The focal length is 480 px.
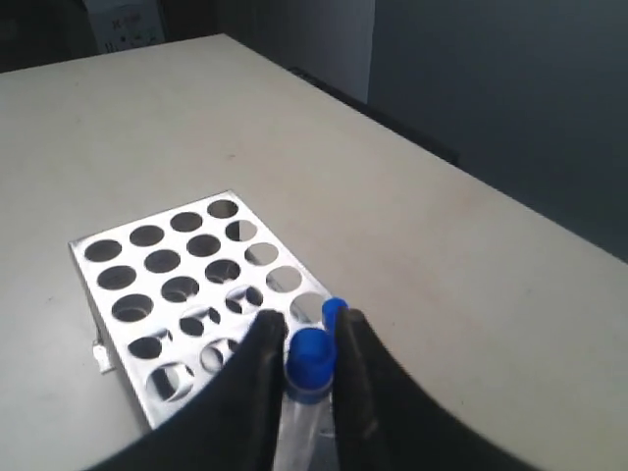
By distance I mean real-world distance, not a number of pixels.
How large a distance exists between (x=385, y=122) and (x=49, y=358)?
2.776 feet

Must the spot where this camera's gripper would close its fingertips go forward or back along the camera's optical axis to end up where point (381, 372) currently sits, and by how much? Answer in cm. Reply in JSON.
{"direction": "back", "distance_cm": 3.3}

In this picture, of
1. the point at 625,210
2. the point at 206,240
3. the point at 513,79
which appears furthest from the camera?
the point at 513,79

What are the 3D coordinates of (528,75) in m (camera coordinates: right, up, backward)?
(0.339, 0.220, -0.767)

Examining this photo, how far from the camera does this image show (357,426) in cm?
8.1

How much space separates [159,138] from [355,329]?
0.523 metres

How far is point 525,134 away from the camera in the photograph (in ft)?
2.635

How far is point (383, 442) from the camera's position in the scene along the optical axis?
2.60 inches

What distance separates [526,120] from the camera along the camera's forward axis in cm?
79.3

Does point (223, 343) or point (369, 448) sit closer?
point (369, 448)

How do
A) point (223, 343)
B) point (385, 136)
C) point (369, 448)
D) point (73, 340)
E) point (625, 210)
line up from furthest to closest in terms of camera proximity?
point (625, 210)
point (385, 136)
point (73, 340)
point (223, 343)
point (369, 448)

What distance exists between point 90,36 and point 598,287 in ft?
4.877

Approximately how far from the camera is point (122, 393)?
0.311 m

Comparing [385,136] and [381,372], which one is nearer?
[381,372]

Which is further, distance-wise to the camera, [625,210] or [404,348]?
[625,210]

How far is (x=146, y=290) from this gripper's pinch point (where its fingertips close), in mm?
175

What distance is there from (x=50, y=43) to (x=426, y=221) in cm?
166.5

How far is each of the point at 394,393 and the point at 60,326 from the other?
13.36 inches

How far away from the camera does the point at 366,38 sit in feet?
3.571

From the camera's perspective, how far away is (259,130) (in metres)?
0.599

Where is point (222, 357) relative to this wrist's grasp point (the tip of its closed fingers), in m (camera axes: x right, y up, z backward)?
(-0.044, -0.038, -0.118)

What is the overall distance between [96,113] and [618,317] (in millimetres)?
607

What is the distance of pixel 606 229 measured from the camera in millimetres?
731

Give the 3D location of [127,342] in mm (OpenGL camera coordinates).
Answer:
(-91, -63, -240)

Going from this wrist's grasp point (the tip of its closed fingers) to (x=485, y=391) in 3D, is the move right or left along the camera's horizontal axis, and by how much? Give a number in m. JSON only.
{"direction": "right", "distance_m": 0.114}

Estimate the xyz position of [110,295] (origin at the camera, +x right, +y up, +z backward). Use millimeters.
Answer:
(-110, -44, -264)

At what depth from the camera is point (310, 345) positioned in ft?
0.386
